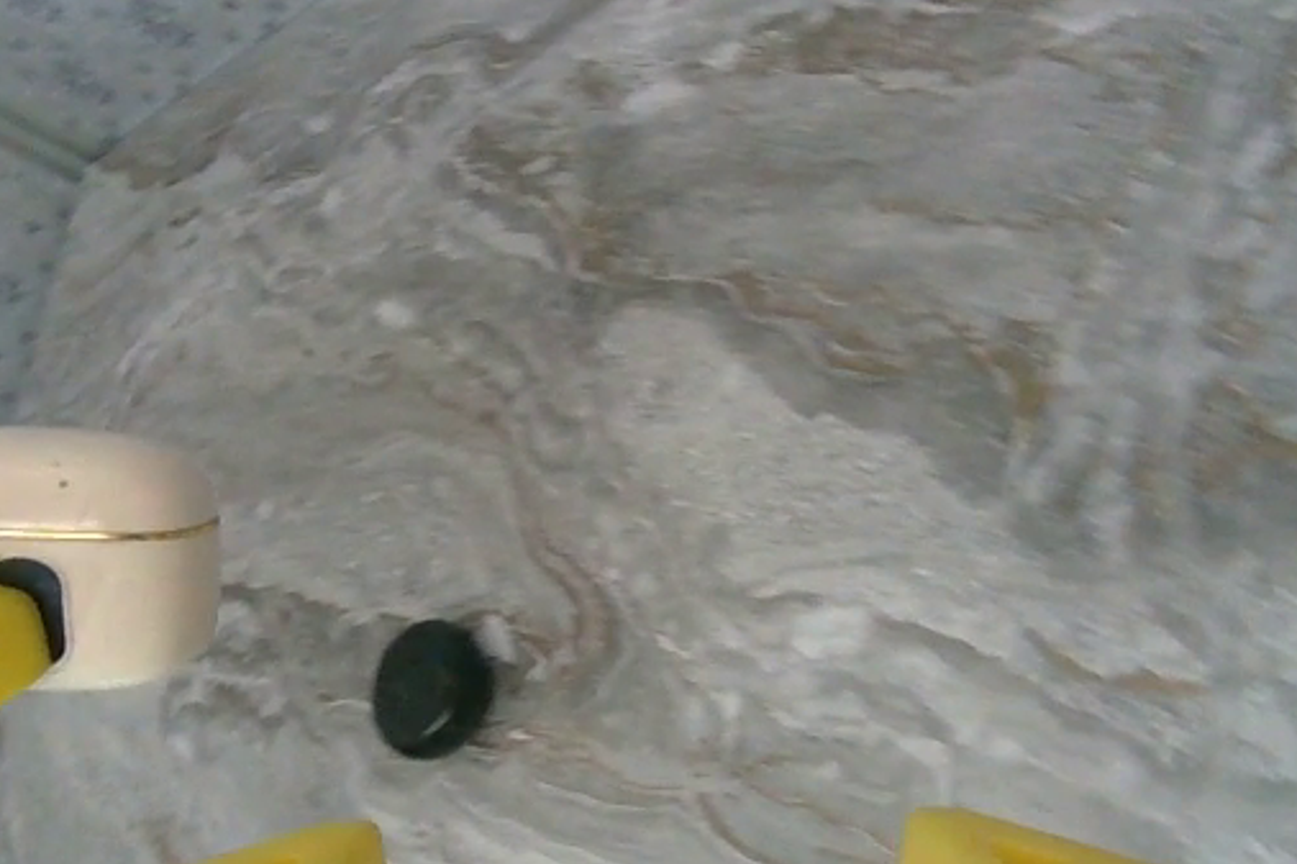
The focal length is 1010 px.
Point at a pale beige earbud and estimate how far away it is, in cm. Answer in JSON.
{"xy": [90, 521], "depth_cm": 15.6}
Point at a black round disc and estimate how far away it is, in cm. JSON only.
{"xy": [437, 678], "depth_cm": 34.5}
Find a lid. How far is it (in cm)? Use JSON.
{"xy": [16, 478], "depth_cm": 15.5}
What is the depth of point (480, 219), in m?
0.444
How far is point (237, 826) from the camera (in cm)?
42.2
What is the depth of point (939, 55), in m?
0.317
